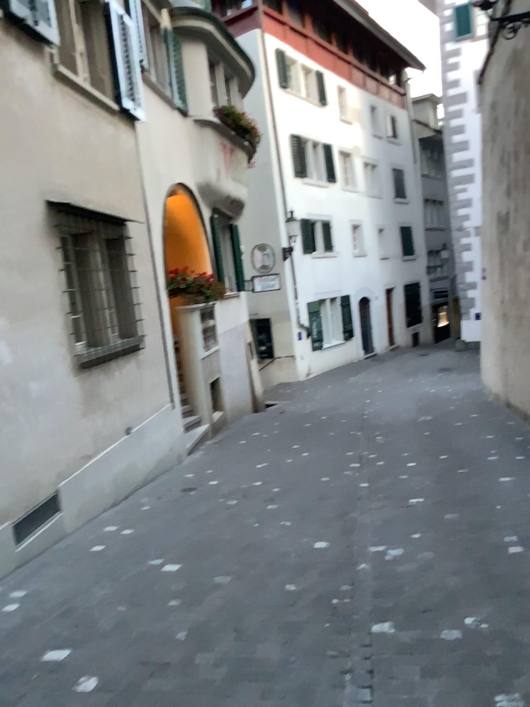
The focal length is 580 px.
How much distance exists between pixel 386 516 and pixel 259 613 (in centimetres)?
183

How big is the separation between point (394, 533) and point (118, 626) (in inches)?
82.3

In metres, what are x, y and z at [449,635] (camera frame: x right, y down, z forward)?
(0.87, 1.35, 2.72)

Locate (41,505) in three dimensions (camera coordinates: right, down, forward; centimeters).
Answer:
(-175, 126, 459)

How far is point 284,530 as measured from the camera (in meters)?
4.55

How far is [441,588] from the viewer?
323 cm

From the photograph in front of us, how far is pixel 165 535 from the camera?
4551mm

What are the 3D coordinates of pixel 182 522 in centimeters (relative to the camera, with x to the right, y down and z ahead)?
(-68, 148, 489)

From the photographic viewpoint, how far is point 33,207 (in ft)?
15.4

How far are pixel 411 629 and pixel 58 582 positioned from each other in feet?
7.30

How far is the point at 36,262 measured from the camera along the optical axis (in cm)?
472

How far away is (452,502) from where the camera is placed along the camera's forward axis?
475cm

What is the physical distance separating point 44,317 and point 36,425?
89 cm

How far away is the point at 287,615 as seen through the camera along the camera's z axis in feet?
10.1

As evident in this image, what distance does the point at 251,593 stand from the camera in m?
3.39

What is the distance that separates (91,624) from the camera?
10.2 feet
